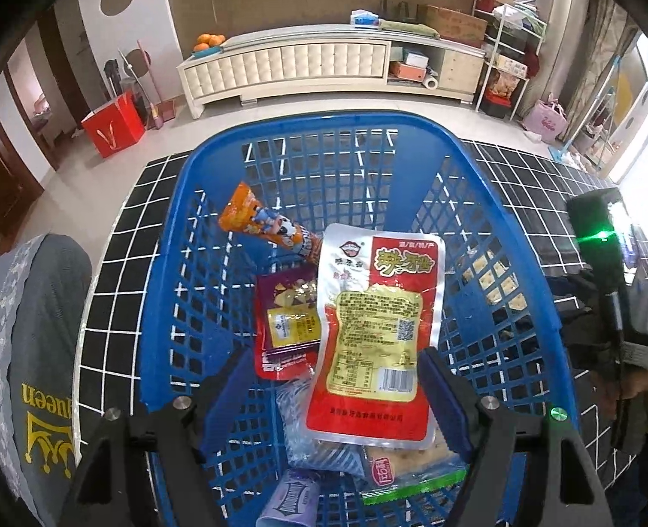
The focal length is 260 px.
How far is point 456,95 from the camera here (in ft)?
4.042

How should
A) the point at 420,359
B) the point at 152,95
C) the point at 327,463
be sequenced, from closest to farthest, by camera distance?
the point at 420,359, the point at 327,463, the point at 152,95

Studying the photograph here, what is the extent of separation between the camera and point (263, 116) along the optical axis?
1193 mm

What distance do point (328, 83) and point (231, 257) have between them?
4.647 ft

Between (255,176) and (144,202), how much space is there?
0.810 feet

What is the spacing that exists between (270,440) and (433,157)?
239mm

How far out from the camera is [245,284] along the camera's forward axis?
20.4cm

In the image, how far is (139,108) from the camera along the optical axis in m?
1.205

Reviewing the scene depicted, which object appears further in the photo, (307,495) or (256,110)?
(256,110)

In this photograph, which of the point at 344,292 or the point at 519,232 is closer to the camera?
the point at 519,232

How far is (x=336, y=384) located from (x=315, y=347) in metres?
0.054

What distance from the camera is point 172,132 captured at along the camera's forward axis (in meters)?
1.235

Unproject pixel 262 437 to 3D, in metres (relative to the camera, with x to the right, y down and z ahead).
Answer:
(-0.048, 0.128, 0.161)

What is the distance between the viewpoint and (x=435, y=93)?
48.67 inches

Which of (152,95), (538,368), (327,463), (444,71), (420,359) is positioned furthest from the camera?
(152,95)

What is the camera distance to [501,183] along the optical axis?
0.991ft

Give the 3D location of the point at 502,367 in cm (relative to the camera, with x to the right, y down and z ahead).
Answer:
(9.7, 5.5, 11.1)

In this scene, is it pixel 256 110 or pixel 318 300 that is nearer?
pixel 318 300

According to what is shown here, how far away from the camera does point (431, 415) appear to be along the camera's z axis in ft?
0.396

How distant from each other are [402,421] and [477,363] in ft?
0.366

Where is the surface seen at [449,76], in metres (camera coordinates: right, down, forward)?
(0.718, -1.116, 1.125)

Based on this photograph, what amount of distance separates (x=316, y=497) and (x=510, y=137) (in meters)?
1.763

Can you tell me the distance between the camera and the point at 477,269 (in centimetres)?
21.7
